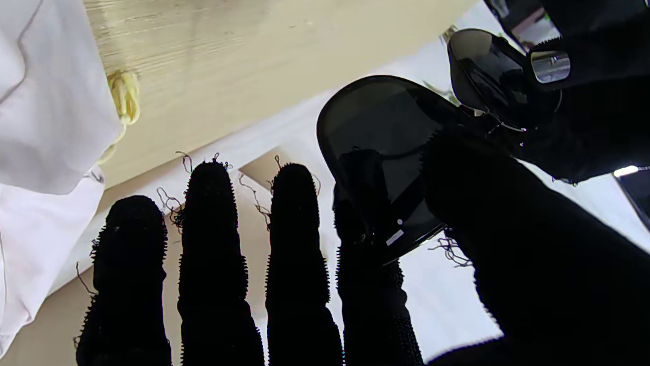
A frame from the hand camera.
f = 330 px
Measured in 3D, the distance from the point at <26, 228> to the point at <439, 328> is 593 mm.
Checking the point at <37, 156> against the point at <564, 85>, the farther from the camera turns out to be the point at <564, 85>.
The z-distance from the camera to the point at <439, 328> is 586 mm.
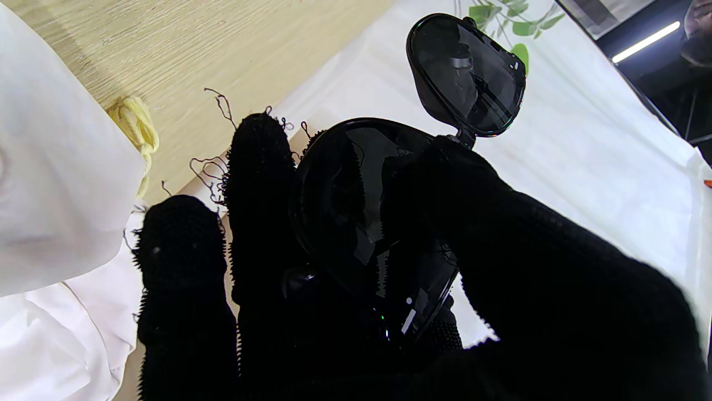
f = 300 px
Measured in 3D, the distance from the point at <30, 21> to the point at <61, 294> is 226 mm.
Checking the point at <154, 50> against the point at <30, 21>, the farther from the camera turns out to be the point at <154, 50>.
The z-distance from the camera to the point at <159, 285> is 80 mm.
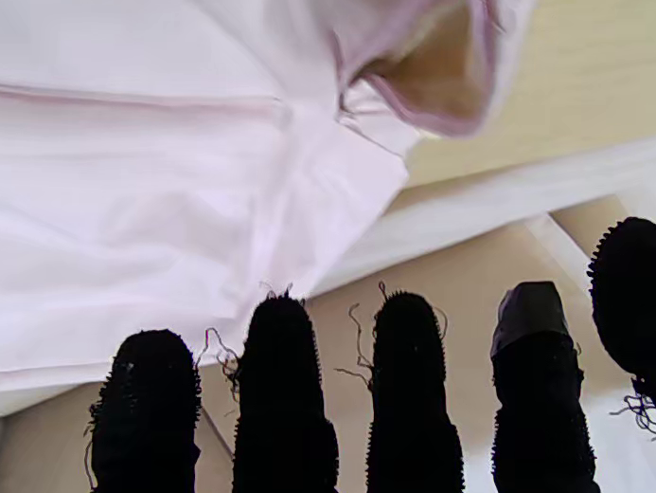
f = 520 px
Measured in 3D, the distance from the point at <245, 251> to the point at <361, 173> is 99 mm.
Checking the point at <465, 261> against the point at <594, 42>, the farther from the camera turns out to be the point at <465, 261>.
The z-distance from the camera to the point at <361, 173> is 355 mm.
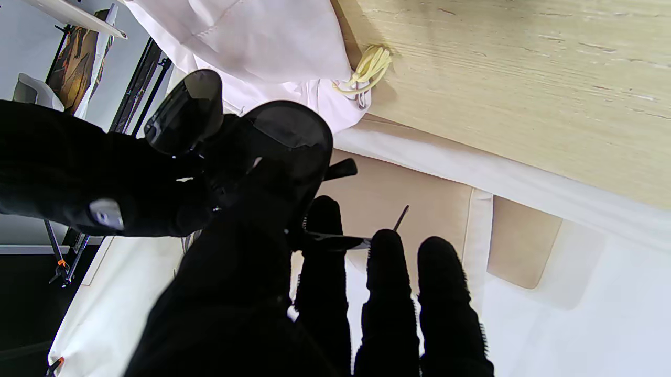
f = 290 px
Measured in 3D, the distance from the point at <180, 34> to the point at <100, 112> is 2496 mm.
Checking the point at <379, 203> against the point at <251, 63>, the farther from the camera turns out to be the point at <379, 203>.
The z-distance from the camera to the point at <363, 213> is 542 mm.
